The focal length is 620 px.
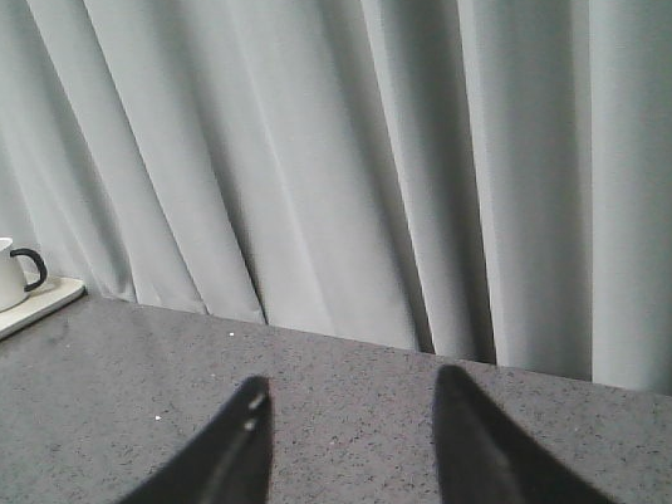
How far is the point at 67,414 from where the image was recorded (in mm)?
628

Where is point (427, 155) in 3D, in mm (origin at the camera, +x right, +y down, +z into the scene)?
(77, -81, 514)

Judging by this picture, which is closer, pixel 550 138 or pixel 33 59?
pixel 550 138

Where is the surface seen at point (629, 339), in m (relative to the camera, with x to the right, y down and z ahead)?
(0.229, 0.068, 0.480)

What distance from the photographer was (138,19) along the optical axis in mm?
594

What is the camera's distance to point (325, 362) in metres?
0.613

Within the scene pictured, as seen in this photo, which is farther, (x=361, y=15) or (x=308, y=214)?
(x=308, y=214)

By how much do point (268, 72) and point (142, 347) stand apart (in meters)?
0.366

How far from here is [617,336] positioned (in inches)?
18.96

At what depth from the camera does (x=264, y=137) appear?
23.40 inches

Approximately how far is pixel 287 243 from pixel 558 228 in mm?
272

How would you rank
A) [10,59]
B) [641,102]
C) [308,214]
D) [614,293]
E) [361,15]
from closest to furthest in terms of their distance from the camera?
1. [641,102]
2. [614,293]
3. [361,15]
4. [308,214]
5. [10,59]

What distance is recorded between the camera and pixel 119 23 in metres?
0.603

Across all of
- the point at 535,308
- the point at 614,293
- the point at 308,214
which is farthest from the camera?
the point at 308,214

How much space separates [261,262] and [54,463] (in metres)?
0.273

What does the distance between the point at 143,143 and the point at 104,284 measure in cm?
28.9

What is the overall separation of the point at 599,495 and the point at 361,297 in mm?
536

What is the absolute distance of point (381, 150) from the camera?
54.5 cm

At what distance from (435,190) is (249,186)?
211 mm

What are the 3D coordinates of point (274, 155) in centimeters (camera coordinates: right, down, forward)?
(-5.9, -9.2, 59.0)

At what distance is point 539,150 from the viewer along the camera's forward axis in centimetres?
47.7

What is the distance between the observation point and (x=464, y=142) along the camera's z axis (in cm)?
51.4

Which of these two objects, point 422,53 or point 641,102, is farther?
point 422,53
